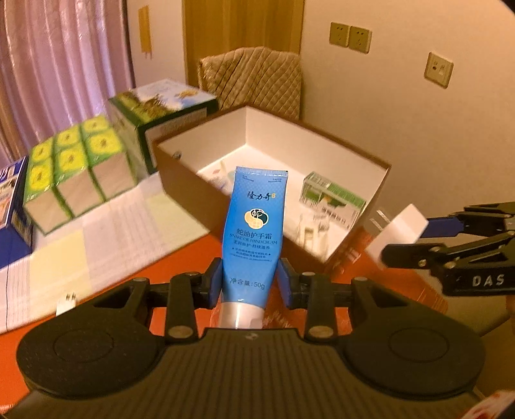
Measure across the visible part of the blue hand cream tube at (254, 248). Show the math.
Actual span ≈ 3.8 cm
Endpoints: (222, 246), (280, 251)
Span in pixels = √((280 − 222)² + (251 − 246)²) = 58 px
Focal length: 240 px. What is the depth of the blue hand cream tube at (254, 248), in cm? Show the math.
Depth = focal length × actual span / span in pixels = 240 × 3.8 / 58 = 15.7 cm
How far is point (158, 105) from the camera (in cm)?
47.4
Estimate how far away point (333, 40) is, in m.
0.695
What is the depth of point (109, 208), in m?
0.424
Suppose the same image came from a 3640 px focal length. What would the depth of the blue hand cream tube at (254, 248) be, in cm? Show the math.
Depth = focal length × actual span / span in pixels = 3640 × 3.8 / 58 = 238.5 cm
